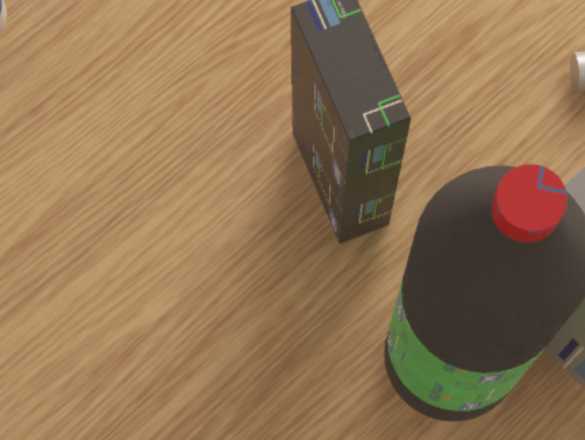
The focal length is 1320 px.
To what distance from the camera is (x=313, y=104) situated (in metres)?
0.773

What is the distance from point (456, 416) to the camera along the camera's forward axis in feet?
2.697

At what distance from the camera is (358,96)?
712 mm

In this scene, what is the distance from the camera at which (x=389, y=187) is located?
806mm

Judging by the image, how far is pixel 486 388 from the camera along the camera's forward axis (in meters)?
0.738

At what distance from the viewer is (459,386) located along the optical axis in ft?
2.407

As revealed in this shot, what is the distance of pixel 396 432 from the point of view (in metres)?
0.840

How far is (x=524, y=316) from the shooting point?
2.002 ft

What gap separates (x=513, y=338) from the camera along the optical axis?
620 millimetres
